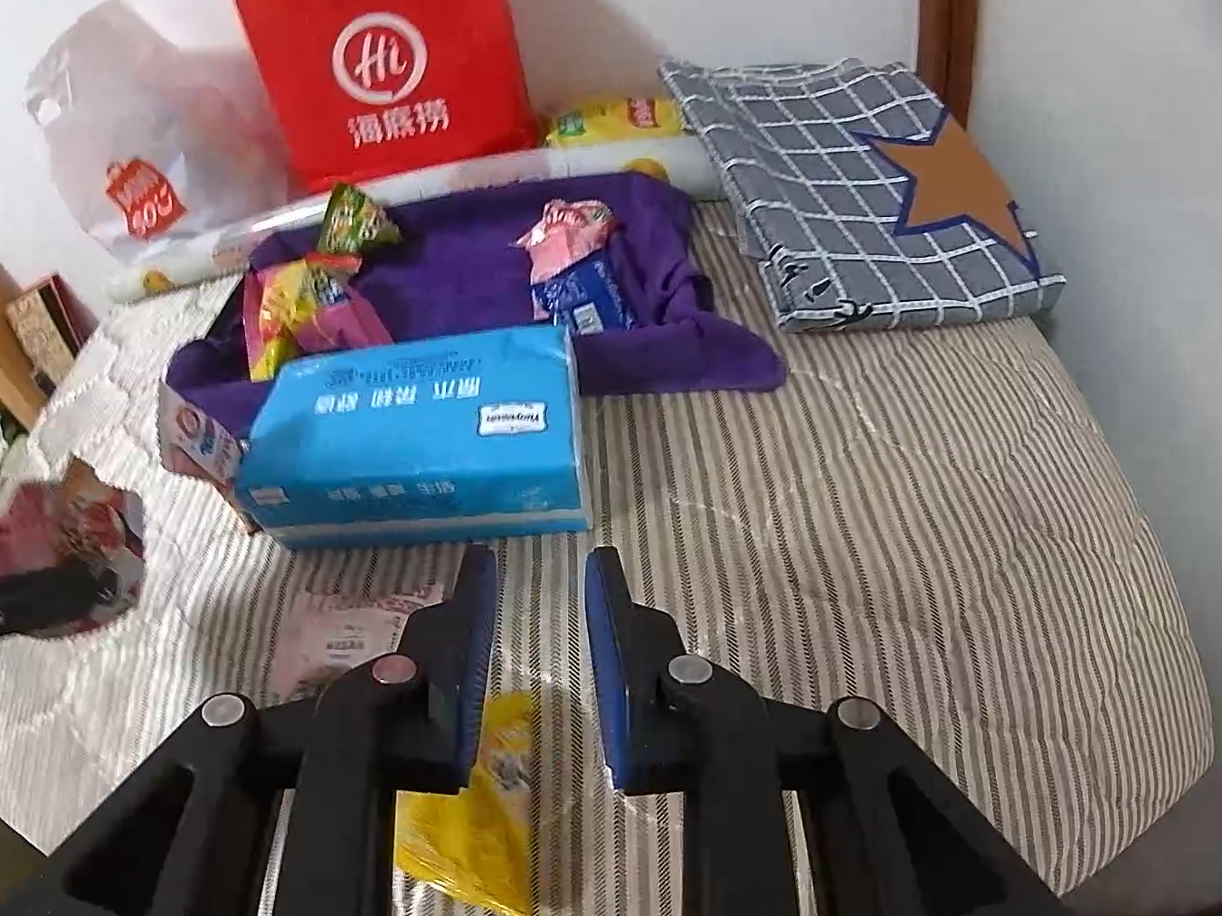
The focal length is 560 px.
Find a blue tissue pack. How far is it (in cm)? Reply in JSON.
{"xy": [447, 437], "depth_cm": 22.0}
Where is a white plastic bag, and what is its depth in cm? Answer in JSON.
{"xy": [156, 159], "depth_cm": 39.8}
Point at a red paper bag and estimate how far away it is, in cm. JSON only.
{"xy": [382, 41], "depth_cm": 37.2}
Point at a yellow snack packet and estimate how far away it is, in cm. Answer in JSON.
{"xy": [468, 845], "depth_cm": 13.9}
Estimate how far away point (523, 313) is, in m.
0.351
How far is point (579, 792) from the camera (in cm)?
17.3
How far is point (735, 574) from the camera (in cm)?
22.2
